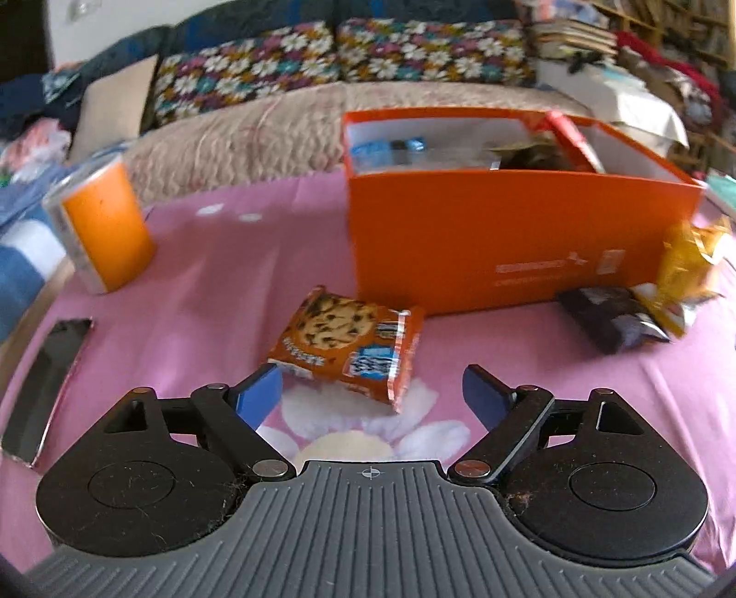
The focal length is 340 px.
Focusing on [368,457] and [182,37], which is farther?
[182,37]

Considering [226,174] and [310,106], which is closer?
[226,174]

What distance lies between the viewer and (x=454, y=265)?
0.646 feet

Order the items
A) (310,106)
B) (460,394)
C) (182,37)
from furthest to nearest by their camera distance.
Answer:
(182,37) → (310,106) → (460,394)

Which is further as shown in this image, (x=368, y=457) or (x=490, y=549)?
(x=368, y=457)

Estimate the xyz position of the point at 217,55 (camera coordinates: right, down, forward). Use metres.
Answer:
(-0.594, -0.876, 0.970)

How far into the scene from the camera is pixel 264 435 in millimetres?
168

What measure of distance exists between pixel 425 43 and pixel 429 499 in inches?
53.46

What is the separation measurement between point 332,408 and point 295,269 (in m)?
0.130

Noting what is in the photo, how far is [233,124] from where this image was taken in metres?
0.726

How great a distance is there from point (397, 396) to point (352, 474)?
0.121 m

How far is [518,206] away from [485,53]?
4.003 feet

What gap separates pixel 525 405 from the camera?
8.5cm

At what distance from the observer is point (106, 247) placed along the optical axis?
0.253 m

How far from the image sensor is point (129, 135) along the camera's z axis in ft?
3.072

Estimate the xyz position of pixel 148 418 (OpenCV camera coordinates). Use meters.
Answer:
(-0.058, 0.033, 0.069)

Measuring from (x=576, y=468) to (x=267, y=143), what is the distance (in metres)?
0.765

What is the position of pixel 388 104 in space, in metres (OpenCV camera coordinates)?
(0.032, -0.443, 0.744)

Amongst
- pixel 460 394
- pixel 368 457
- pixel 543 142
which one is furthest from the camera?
pixel 543 142

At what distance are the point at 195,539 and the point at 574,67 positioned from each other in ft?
4.384

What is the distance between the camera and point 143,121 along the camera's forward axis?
96.3 cm

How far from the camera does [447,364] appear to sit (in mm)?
199

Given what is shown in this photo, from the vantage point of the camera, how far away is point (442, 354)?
0.204 metres
